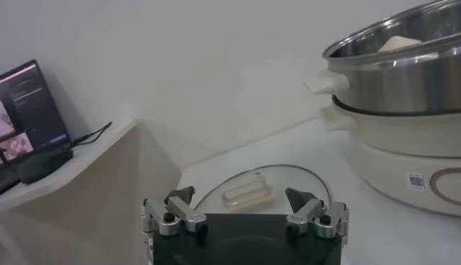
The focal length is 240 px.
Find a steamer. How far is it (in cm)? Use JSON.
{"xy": [403, 79], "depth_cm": 24.6}
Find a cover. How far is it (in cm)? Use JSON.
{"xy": [248, 193], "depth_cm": 41.7}
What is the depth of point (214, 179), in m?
0.608
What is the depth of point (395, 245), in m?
0.292
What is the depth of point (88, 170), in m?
0.748
